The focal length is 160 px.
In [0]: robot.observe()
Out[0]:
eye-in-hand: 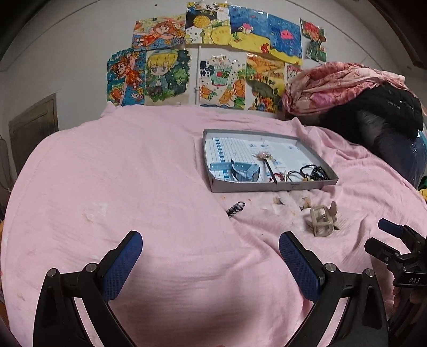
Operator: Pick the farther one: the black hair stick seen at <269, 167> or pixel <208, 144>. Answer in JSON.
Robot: {"value": "pixel <208, 144>"}
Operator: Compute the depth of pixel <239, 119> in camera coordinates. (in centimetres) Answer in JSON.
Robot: {"value_cm": 55.6}
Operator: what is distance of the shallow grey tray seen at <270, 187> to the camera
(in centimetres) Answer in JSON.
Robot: {"value_cm": 32.8}
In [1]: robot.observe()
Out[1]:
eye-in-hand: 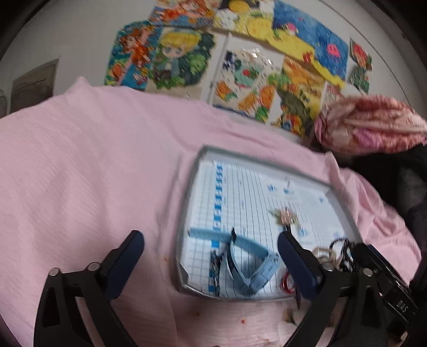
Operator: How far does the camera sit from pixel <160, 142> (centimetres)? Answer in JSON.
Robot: {"value_cm": 28.5}
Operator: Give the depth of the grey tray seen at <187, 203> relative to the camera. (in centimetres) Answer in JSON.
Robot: {"value_cm": 20.2}
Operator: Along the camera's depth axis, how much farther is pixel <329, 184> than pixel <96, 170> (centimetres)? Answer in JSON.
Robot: {"value_cm": 19.3}
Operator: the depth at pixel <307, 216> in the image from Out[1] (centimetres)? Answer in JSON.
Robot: {"value_cm": 27.1}
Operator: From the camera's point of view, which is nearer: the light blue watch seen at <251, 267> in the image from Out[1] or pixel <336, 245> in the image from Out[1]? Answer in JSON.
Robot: {"value": "light blue watch seen at <251, 267> in the image from Out[1]"}
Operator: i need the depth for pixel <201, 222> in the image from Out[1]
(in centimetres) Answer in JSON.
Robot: {"value_cm": 21.0}
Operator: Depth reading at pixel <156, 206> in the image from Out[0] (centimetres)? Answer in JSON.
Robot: {"value_cm": 19.5}
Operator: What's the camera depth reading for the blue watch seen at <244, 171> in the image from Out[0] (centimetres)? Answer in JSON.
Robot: {"value_cm": 33.5}
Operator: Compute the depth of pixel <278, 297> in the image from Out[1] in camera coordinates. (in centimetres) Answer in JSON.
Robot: {"value_cm": 15.3}
